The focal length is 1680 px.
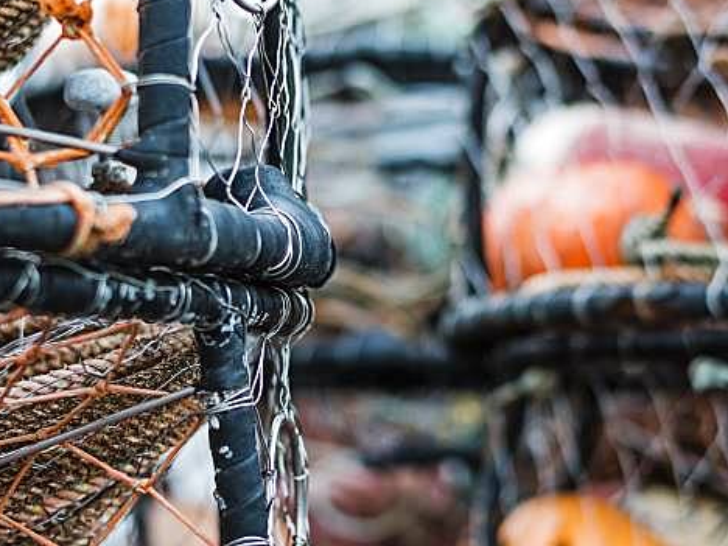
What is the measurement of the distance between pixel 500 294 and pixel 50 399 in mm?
744

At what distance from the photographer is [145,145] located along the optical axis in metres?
0.72

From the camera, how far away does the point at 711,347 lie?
136 cm

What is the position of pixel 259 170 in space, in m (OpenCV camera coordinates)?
(-0.05, -0.05, 0.84)

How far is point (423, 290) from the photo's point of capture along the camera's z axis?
188 centimetres

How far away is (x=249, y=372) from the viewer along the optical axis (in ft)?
2.58

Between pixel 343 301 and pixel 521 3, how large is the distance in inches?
17.7

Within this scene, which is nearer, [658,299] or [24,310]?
[24,310]

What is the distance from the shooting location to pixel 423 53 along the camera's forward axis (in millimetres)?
2005

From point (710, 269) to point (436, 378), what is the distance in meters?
0.55

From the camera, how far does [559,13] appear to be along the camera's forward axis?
1.61m

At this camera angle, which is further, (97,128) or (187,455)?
(187,455)

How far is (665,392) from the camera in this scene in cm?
158

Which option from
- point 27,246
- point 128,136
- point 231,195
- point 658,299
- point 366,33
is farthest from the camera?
point 366,33

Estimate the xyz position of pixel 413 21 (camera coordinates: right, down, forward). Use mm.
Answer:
(59, -305, 2050)

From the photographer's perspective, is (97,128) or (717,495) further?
(717,495)

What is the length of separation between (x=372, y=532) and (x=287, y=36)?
1.24 meters

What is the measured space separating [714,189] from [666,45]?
0.22 metres

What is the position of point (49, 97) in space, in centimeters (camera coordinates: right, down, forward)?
(-32, -18, 175)

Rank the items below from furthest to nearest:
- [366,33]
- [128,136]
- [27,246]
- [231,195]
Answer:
[366,33], [128,136], [231,195], [27,246]

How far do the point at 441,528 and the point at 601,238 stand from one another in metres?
0.79

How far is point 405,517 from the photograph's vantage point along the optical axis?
209 centimetres

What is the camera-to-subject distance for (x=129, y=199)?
0.70 m
